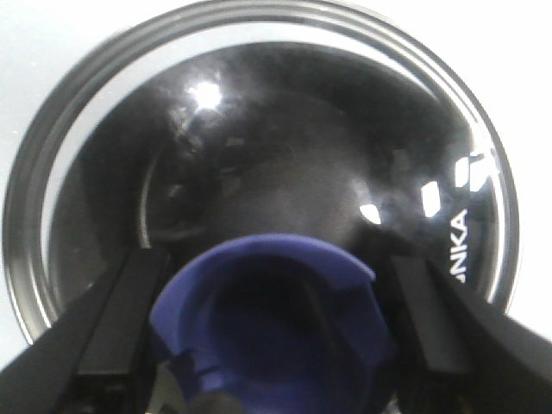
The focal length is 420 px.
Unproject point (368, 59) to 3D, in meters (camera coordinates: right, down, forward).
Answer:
(0.047, -0.065, 0.215)

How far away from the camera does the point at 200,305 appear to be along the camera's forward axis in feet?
0.307

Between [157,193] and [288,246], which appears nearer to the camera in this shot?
[288,246]

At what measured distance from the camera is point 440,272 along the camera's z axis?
3.86 inches

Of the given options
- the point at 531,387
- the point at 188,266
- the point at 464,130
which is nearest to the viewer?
the point at 531,387

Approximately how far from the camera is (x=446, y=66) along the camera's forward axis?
0.218 meters

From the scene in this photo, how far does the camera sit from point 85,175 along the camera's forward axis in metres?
0.208

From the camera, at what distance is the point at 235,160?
0.219 metres

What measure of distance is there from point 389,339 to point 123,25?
0.202m

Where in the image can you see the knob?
(268,292)

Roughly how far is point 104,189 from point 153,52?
2.83 inches

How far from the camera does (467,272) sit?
0.218 metres

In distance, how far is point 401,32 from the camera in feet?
0.707

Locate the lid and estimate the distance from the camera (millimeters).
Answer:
(259, 156), 219 millimeters

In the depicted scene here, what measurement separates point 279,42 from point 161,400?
6.76 inches

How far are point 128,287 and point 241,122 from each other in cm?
13.7

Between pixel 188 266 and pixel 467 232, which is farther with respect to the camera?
pixel 467 232

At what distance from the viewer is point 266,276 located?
98 mm

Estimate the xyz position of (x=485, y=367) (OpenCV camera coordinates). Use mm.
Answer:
(37, 32, 77)
